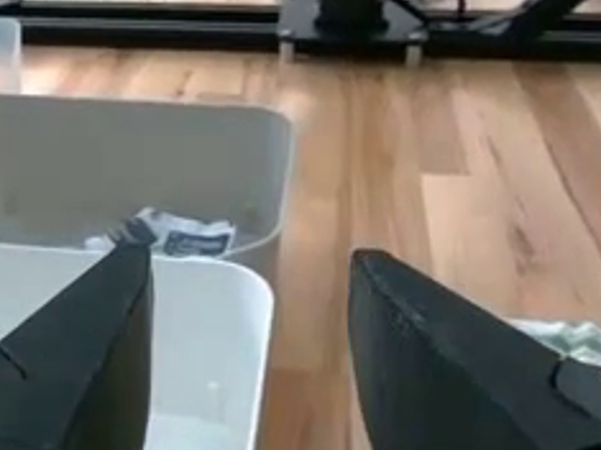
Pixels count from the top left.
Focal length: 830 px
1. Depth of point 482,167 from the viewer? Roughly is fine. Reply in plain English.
The estimated depth of point 482,167 from the camera is 56 centimetres.
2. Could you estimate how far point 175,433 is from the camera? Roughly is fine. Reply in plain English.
Seen from the camera, point 175,433 lies at a depth of 35 centimetres.
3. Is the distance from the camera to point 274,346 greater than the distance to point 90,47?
nope
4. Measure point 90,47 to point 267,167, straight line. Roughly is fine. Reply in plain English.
Measured point to point, point 90,47 and point 267,167 are 35 centimetres apart.
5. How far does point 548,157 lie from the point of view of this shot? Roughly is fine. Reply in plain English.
The camera is separated from point 548,157 by 58 centimetres.
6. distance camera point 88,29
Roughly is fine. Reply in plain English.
The camera sees point 88,29 at a depth of 72 centimetres.
